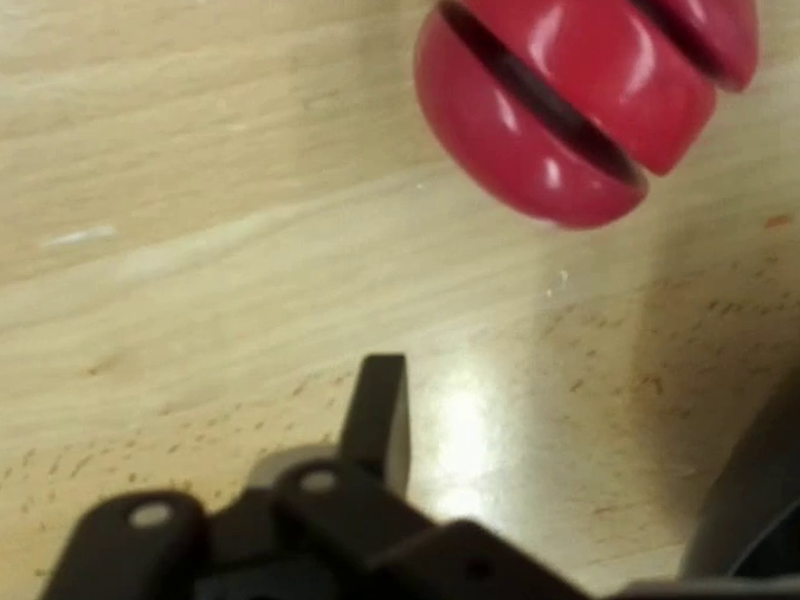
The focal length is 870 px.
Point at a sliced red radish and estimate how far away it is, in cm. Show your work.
Location: (586, 64)
Opposite edges: (414, 81), (750, 81)
Span in pixels = 750 − 414 = 336 px
Real span ≈ 5.7 cm
Depth = focal length × real span / span in pixels = 870 × 5.7 / 336 = 14.8 cm
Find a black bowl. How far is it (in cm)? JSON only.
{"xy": [775, 452], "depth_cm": 19.6}
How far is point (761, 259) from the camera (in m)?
0.202
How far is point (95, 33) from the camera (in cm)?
17.5
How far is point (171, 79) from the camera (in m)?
0.180
